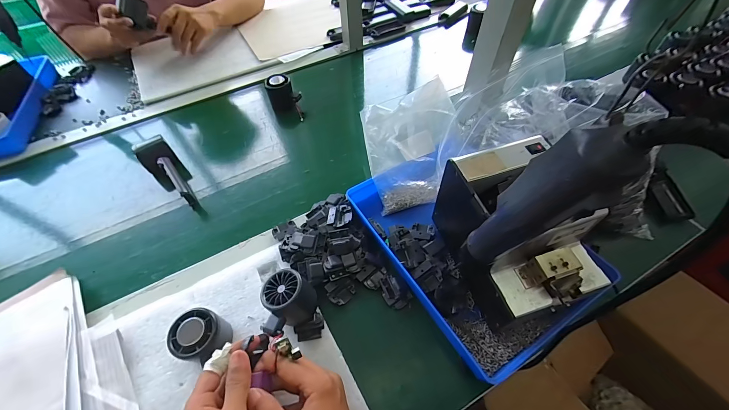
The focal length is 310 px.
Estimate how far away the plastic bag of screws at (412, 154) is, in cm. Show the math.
Edges: (400, 96), (430, 202)
Actual size ≈ 18.6 cm
Size in pixels = √((430 - 400)² + (202 - 96)²) = 110 px
Distance from the camera = focal length × actual size / size in pixels = 310 × 18.6 / 110 = 52.4 cm
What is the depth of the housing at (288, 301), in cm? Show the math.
Edges: (269, 277), (312, 319)
Actual size ≈ 7.7 cm
Size in pixels = √((312 - 269)² + (319 - 277)²) = 60 px
Distance from the camera = focal length × actual size / size in pixels = 310 × 7.7 / 60 = 39.8 cm
